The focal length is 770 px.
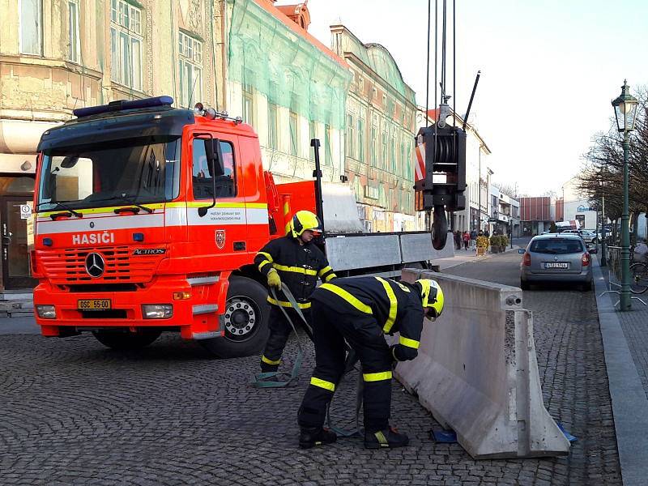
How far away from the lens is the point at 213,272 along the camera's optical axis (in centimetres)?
877

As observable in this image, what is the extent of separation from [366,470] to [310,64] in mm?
28360

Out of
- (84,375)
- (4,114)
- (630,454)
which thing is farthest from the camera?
(4,114)

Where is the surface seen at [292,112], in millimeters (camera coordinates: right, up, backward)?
(-1257, 5109, -30172)

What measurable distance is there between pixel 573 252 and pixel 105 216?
13.5m

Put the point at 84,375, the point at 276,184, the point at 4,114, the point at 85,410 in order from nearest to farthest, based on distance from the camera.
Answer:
the point at 85,410
the point at 84,375
the point at 276,184
the point at 4,114

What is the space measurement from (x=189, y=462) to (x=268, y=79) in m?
23.7

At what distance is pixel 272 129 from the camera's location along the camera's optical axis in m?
28.0

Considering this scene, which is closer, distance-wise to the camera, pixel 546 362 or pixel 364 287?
pixel 364 287

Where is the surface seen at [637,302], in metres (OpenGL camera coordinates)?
(6.38, -1.21, -15.66)

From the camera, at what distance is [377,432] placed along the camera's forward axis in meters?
5.26

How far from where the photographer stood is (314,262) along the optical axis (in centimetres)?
784

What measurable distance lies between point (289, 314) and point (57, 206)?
3063 millimetres

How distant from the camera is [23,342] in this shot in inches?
453

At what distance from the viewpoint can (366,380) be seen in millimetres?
5234

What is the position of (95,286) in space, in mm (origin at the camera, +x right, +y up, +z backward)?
(-2547, -482, -8547)

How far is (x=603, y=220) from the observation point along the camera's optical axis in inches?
1674

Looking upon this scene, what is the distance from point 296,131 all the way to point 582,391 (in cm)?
2425

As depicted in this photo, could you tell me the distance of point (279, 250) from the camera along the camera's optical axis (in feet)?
25.5

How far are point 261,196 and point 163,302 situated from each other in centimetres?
210

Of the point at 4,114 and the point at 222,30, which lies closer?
the point at 4,114

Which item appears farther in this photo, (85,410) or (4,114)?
(4,114)

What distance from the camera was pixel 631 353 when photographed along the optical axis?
8.93m
